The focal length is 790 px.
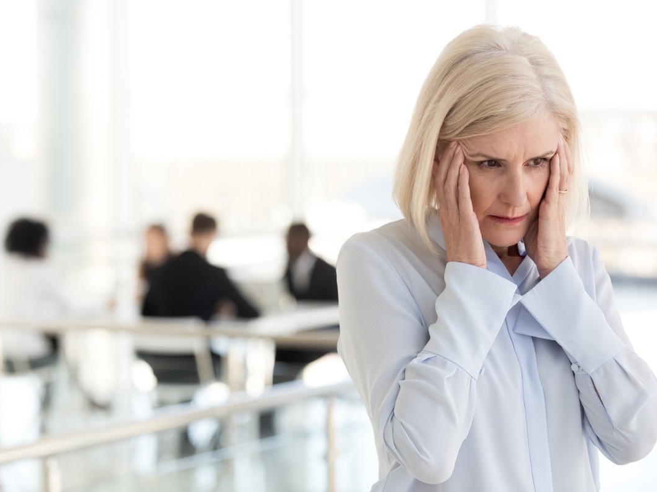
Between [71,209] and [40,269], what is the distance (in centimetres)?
263

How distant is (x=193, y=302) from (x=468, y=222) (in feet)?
13.6

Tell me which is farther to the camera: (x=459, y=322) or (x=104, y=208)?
(x=104, y=208)

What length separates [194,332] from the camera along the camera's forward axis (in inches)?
146

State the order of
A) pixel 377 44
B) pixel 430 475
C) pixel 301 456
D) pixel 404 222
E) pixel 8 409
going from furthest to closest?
pixel 377 44
pixel 8 409
pixel 301 456
pixel 404 222
pixel 430 475

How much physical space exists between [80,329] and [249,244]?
13.3 feet

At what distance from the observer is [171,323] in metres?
4.02

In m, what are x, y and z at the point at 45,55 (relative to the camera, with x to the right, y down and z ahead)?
(-2.77, -1.86, 7.74)

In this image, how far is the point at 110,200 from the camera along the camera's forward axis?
8.21 meters

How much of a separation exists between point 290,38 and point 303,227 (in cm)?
290

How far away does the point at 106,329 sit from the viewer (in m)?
4.17

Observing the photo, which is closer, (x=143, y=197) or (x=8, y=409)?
(x=8, y=409)

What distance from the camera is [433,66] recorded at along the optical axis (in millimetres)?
1283

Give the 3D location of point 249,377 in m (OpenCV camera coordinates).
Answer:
(-0.51, 0.84, 5.05)

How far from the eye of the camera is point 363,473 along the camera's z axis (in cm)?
296

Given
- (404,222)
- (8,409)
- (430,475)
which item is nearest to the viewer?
(430,475)

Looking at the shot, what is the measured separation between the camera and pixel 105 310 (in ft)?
24.1

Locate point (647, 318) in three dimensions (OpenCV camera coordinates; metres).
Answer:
(2.82, 0.64, 6.96)

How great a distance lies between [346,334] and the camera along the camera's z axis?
1254 millimetres

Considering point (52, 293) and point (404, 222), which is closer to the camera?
point (404, 222)

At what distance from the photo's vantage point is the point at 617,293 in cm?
748

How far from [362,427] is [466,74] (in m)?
2.49

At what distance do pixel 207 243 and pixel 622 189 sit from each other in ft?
13.6
